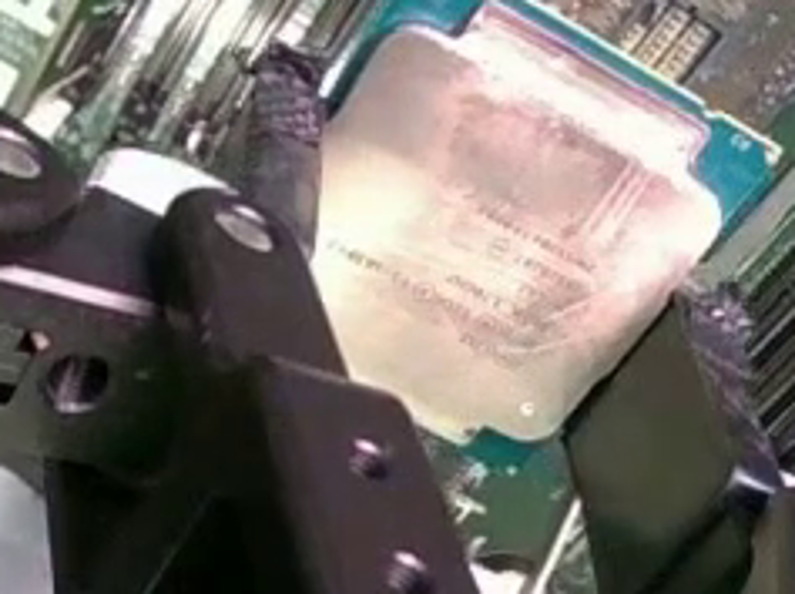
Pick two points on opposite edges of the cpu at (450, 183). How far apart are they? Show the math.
Actual size ≈ 4.2 cm
Endpoints: (334, 104), (648, 317)
Size in the image = sqrt((648 - 334)^2 + (317 - 104)^2) = 379 px
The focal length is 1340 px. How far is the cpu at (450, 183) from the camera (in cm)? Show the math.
Distance = focal length * actual size / size in the image = 1340 * 4.2 / 379 = 14.8 cm
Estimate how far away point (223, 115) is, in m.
0.229
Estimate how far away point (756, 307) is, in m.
0.245
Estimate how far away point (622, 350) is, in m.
0.151
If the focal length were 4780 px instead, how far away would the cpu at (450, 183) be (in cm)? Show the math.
Distance = focal length * actual size / size in the image = 4780 * 4.2 / 379 = 53.0 cm
